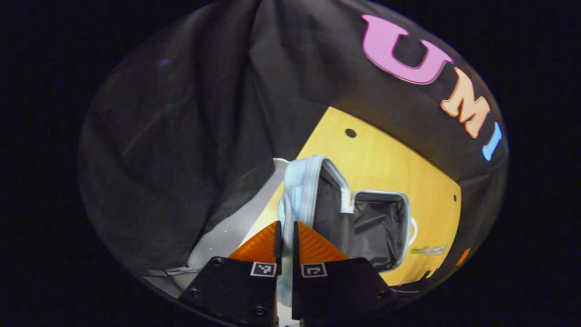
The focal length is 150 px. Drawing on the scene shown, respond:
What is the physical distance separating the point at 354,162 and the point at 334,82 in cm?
37.5

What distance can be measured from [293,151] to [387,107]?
31.13 inches

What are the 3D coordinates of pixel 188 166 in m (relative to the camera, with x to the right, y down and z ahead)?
(-0.425, 0.003, 0.494)

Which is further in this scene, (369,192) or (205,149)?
(205,149)

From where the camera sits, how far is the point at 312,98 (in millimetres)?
620

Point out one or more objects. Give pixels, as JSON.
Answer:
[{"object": "suitcase lid", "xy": [303, 190]}]

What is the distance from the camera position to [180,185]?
1.618 feet

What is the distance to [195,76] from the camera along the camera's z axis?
313 mm

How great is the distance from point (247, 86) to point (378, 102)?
1.904 ft

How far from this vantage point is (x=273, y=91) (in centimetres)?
63.1

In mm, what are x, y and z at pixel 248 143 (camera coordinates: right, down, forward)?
(-243, -148, 792)

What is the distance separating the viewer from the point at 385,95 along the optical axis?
1.334 feet

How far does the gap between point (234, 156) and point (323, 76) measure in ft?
2.085

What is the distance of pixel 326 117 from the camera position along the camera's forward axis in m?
0.585

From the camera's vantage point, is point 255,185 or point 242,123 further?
point 255,185

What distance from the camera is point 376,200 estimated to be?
347 millimetres

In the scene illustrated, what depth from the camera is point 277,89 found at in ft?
2.019

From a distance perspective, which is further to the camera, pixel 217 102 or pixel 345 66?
pixel 217 102
